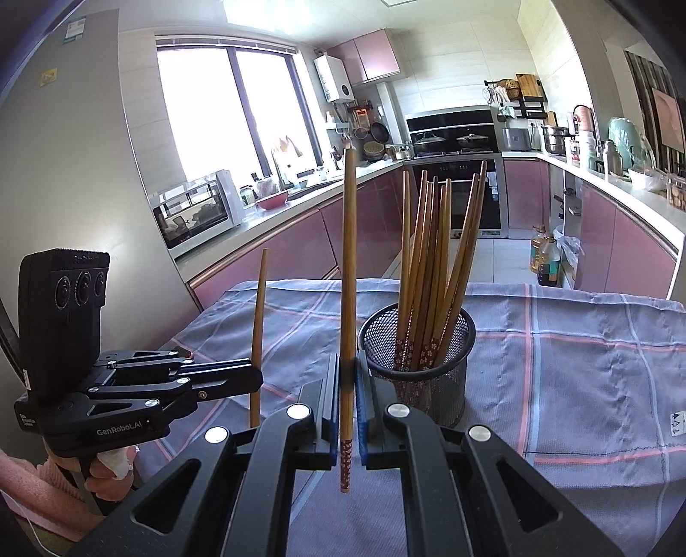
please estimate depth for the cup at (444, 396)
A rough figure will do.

17 cm

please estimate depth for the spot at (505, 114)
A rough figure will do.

172 cm

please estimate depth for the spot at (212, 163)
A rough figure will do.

134 cm

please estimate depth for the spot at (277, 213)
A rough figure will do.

99 cm

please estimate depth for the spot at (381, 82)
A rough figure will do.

208 cm

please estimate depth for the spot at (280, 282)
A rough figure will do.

55 cm

